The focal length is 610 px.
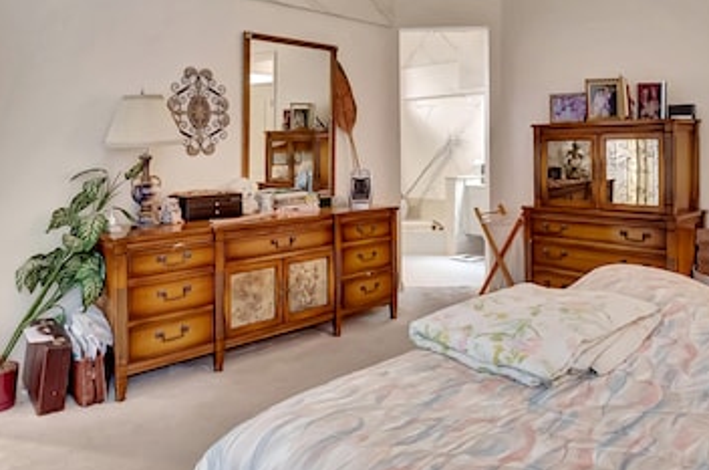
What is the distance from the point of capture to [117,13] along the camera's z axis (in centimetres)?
327

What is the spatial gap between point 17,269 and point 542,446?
2771 mm

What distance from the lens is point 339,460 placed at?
1.19m

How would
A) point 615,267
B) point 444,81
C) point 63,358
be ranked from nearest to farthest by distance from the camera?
point 615,267 → point 63,358 → point 444,81

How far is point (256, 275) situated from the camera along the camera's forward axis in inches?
139

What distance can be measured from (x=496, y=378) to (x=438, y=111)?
6.48 metres

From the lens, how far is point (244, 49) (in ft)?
12.6

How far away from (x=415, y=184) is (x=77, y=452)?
5.81m

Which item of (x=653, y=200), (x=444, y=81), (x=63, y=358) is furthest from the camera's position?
(x=444, y=81)

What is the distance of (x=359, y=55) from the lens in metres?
4.49

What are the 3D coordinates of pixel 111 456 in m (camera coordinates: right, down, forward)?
(-0.95, 0.85, 2.53)

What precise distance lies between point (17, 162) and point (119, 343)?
1.03 m

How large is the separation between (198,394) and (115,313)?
22.1 inches

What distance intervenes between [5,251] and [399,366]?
90.7 inches

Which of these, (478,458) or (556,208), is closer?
(478,458)

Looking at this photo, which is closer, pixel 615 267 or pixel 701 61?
pixel 615 267

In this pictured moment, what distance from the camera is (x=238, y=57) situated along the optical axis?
3.82m

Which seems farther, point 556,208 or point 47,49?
point 556,208

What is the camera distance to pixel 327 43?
4272mm

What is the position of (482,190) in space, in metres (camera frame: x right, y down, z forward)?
(1.47, -0.53, 6.96)

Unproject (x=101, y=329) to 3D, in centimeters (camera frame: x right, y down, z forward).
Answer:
(-122, 44, 305)

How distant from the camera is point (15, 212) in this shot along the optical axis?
3.06 metres

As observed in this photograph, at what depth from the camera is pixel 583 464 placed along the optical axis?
117cm
